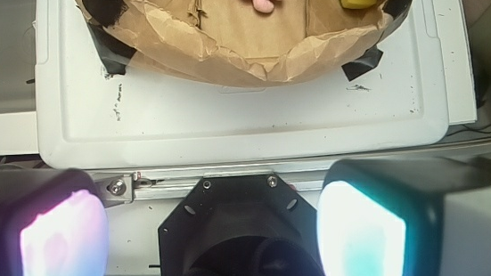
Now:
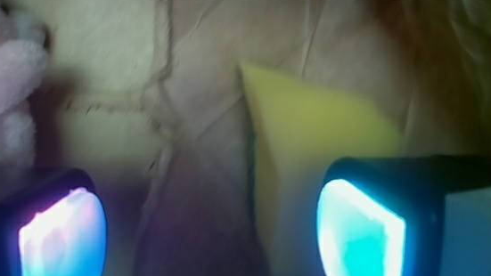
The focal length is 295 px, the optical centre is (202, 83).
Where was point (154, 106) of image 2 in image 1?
out of view
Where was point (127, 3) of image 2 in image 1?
out of view
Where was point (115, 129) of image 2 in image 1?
out of view
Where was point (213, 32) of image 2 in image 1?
out of view
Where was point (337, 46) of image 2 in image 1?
out of view
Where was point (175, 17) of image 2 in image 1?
out of view
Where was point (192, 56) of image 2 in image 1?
out of view
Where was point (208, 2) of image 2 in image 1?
out of view
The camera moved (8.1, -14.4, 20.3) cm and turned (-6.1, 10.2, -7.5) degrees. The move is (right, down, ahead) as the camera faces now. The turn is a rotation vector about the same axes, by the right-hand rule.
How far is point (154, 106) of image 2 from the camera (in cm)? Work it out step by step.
In image 1: out of view, so can't triangulate
Depth: about 9.3 cm
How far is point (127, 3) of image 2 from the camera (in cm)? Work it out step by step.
In image 1: out of view, so can't triangulate
Depth: about 9.5 cm
